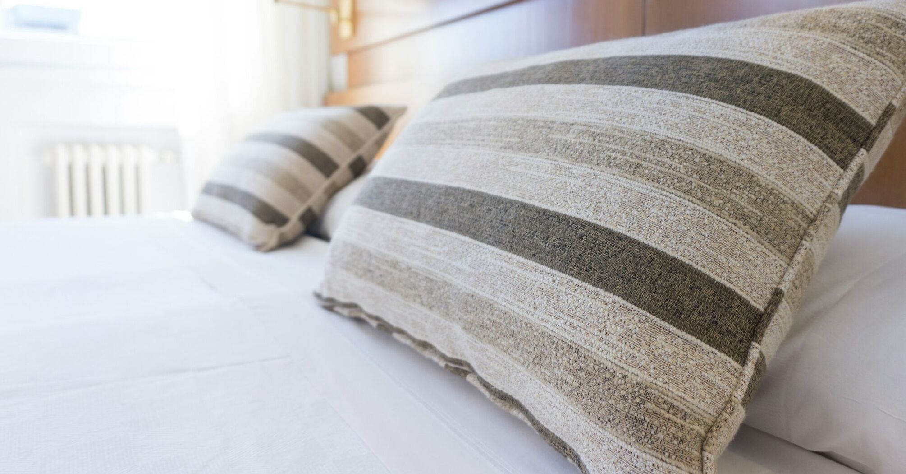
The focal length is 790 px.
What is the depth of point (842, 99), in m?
0.861
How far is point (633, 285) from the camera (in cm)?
81.9
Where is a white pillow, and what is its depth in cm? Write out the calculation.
Location: (337, 209)
Edge pixels: (315, 236), (366, 172)
Apparent span = √((366 - 315)² + (236 - 172)²) = 82 px
Physical span ≈ 17.9 cm
Distance = focal length × physical span / apparent span = 790 × 17.9 / 82 = 172.5 cm
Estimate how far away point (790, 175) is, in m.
0.839
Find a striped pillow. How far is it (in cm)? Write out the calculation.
Location: (292, 172)
Edge pixels: (210, 222), (404, 108)
Apparent span = √((404 - 210)² + (222 - 108)²) = 225 px
Physical span ≈ 50.2 cm
Distance = focal length × physical span / apparent span = 790 × 50.2 / 225 = 176.3 cm
